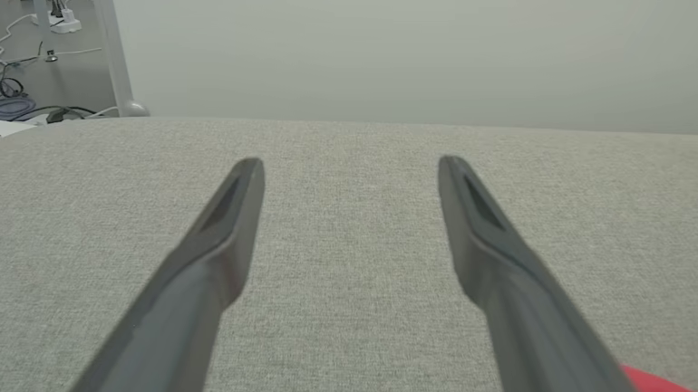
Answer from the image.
- distance from the spot at (660, 146) to the spot at (552, 84) (centimetres): 24
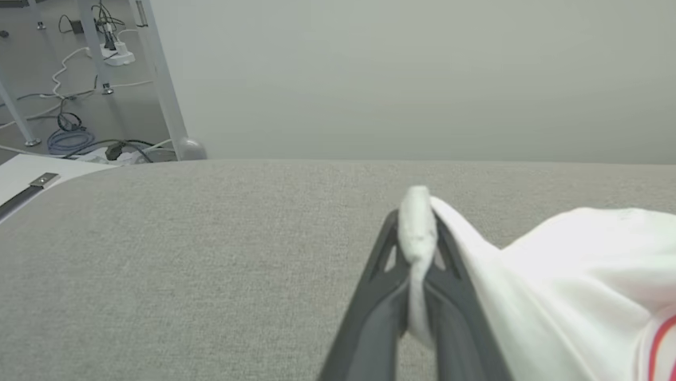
- distance from the spot at (41, 187) to the spot at (353, 235) (centimetres): 68
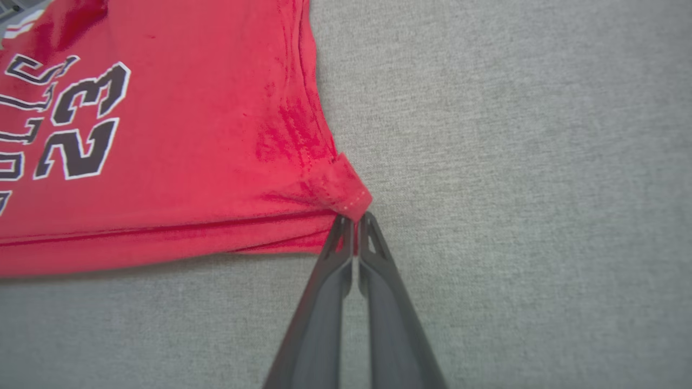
- distance from the spot at (484, 183) to the spot at (228, 326) (centimetres): 14
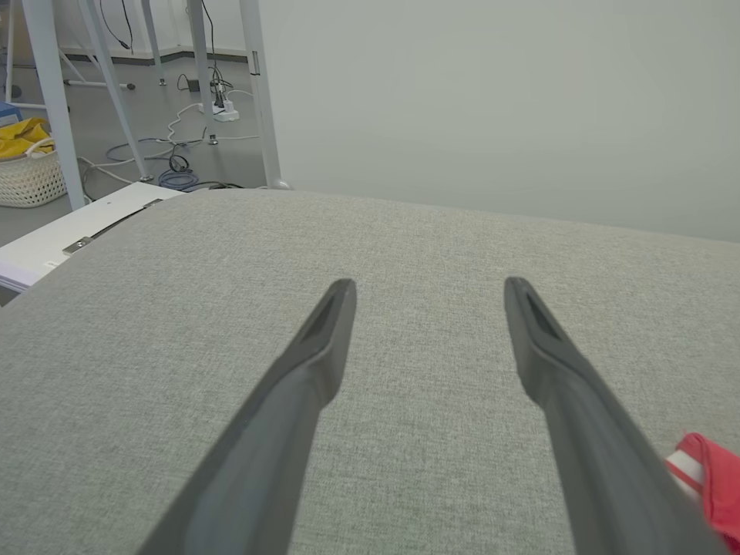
- distance from the spot at (190, 180) to the spot at (89, 250) (centimetres): 102
